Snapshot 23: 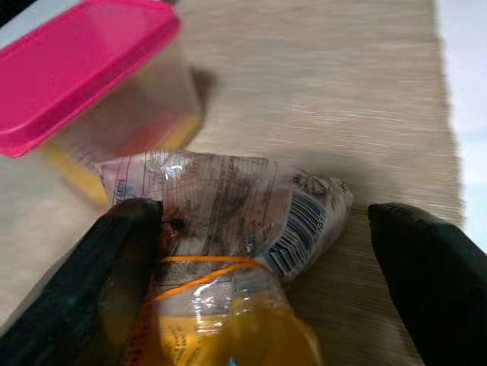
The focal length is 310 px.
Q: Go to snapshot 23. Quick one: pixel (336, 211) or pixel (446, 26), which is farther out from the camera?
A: pixel (446, 26)
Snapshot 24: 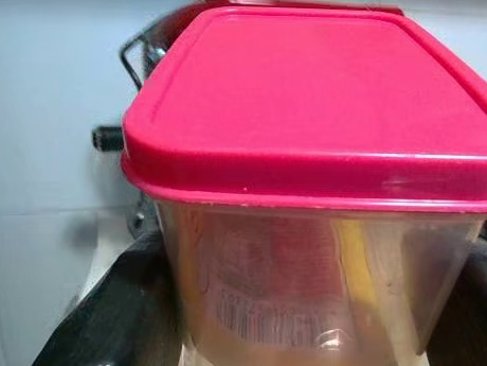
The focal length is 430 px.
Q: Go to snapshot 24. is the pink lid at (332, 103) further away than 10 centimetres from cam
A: no
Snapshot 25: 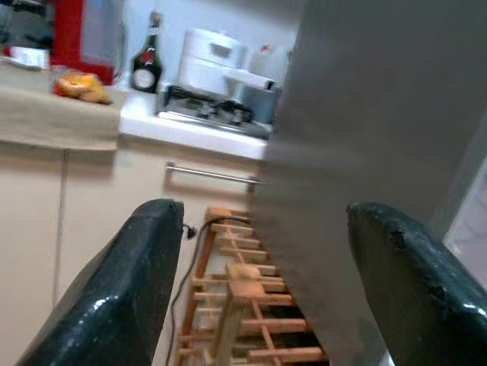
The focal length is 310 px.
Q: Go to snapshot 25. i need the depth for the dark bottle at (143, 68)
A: 93.7 centimetres
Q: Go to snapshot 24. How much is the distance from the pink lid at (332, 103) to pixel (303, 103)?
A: 0.5 centimetres
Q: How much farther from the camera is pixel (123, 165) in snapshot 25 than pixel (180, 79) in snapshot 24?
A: 52.0 centimetres
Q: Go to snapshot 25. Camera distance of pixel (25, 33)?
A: 83.2 centimetres
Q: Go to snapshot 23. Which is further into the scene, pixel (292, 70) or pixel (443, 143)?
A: pixel (292, 70)
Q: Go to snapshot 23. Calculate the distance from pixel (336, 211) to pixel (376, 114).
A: 8.7 centimetres
